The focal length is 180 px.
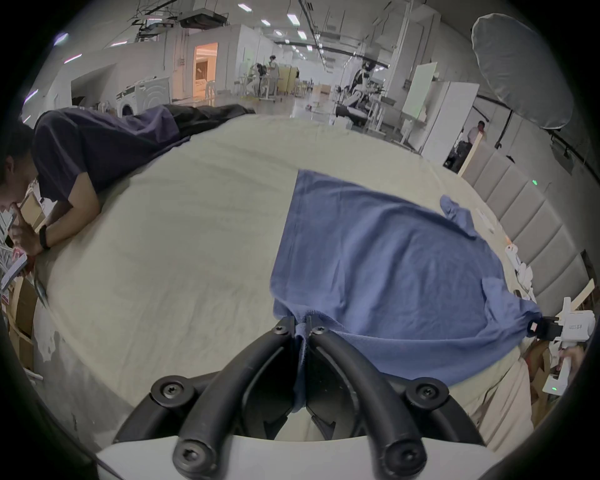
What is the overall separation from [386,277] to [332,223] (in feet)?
0.416

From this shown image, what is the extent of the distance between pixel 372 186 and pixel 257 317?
406 mm

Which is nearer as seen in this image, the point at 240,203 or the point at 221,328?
the point at 221,328

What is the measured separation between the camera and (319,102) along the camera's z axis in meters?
4.724

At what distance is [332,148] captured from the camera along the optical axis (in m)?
0.553

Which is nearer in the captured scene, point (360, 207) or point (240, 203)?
point (240, 203)

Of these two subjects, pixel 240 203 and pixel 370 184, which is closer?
pixel 240 203

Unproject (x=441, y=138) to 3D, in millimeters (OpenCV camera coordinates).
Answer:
(2380, -1718, 2043)

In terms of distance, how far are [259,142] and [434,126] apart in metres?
3.623

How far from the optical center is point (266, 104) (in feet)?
12.021

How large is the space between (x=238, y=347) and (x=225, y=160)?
0.412 metres

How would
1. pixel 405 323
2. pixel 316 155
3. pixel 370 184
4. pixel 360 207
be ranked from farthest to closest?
pixel 316 155, pixel 370 184, pixel 360 207, pixel 405 323

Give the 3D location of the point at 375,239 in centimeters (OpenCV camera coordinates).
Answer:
(13.3, -0.2, 29.5)

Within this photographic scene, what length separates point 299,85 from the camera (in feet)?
15.637

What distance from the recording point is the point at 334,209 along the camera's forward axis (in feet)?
1.069

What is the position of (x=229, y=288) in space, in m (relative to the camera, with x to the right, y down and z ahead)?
(-0.084, 0.057, 0.196)

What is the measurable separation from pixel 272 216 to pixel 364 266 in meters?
0.166

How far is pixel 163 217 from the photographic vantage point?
0.246 metres

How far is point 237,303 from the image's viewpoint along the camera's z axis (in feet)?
0.614

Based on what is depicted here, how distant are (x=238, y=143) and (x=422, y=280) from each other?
58.1 centimetres

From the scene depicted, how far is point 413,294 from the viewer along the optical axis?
0.236m

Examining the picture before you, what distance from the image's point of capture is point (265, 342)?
7.7cm

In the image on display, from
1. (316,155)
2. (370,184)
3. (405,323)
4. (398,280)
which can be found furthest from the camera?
(316,155)
